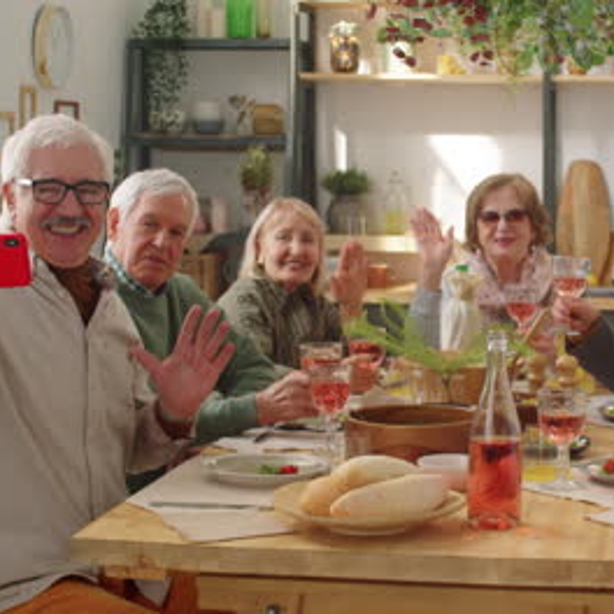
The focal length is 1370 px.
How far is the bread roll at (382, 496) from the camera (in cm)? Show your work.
Edge pixels: (329, 512), (449, 487)
Physical span: about 17.0 cm
Span in pixels = sqrt((449 - 329)^2 + (512 - 487)^2) = 123 px
Depth = focal length * physical span / span in pixels = 1370 * 17.0 / 123 = 189.3 cm
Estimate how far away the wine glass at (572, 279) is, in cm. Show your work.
Edge pixels: (570, 256), (571, 297)
Physical span: about 10.3 cm
Span in pixels = sqrt((571 - 570)^2 + (297 - 256)^2) = 41 px
Depth = focal length * physical span / span in pixels = 1370 * 10.3 / 41 = 344.2 cm
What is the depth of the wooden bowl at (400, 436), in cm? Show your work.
Edge pixels: (344, 432), (470, 432)
Physical span: about 20.8 cm
Span in pixels = 470 - 344 = 126 px
Depth = focal length * physical span / span in pixels = 1370 * 20.8 / 126 = 226.2 cm
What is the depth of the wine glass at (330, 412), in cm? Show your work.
Edge pixels: (327, 360), (340, 461)
Physical span: about 17.6 cm
Span in pixels = sqrt((340 - 327)^2 + (461 - 360)^2) = 102 px
Depth = focal length * physical span / span in pixels = 1370 * 17.6 / 102 = 236.4 cm
